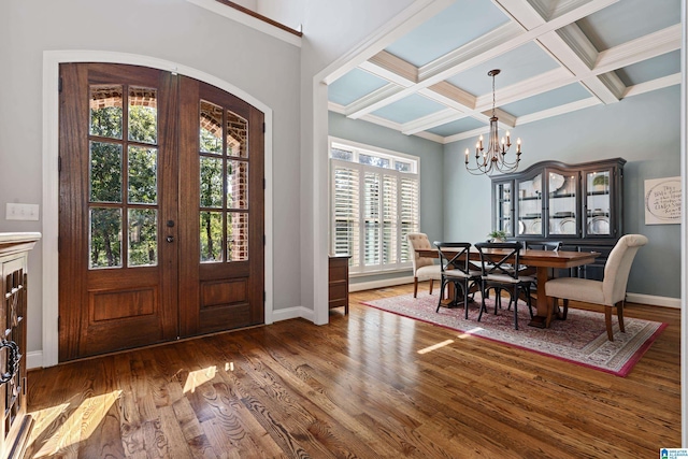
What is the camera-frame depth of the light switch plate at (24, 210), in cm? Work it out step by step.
Edge pixels: (5, 211), (39, 212)
True size across the view ≈ 24.0 cm
Apparent size = √((39 - 5)² + (212 - 211)²) = 34 px
Focal length ≈ 320 px
Distance from the camera = focal length · true size / apparent size = 320 · 24.0 / 34 = 225.9 cm
